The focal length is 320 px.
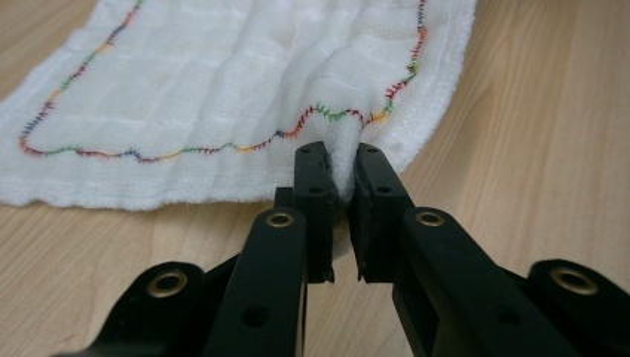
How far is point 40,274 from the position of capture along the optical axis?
0.473ft

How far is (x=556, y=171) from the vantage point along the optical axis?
171mm

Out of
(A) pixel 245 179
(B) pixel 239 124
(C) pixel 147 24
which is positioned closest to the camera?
(A) pixel 245 179

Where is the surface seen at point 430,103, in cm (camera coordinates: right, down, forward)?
(4.7, -3.1, 13.1)

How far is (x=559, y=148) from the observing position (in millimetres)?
178

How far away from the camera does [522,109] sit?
0.623ft

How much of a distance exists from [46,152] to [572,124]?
29.4 cm

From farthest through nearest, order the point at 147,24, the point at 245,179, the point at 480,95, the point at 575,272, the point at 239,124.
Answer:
the point at 147,24 > the point at 480,95 > the point at 239,124 > the point at 245,179 > the point at 575,272

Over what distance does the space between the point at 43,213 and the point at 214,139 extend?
0.090 meters

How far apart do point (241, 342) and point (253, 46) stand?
18.5 centimetres

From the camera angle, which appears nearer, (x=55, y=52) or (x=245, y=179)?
(x=245, y=179)

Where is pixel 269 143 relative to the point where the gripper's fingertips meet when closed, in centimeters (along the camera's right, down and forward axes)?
(-3.2, -1.9, 4.4)

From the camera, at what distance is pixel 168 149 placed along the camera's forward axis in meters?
0.171

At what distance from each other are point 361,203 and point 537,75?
0.186 m

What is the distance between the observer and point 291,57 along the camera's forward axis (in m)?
0.193

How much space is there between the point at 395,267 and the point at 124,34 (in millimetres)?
229

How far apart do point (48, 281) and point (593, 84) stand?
31.7 centimetres

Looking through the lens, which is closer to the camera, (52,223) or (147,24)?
(52,223)

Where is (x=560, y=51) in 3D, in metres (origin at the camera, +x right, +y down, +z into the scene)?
(0.164, -0.085, 0.213)

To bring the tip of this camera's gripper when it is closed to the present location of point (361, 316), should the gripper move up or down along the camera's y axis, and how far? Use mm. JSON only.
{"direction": "down", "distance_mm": 57}

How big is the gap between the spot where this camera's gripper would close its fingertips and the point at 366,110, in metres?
0.032

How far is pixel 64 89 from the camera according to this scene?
191 millimetres

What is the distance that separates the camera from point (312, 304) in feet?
0.459

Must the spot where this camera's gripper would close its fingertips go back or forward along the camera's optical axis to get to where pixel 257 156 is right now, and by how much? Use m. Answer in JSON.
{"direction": "forward", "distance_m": 0.045}

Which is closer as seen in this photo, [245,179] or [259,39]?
[245,179]

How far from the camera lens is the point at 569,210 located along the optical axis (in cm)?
16.1

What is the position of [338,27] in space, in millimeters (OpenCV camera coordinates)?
(14, -91, 193)
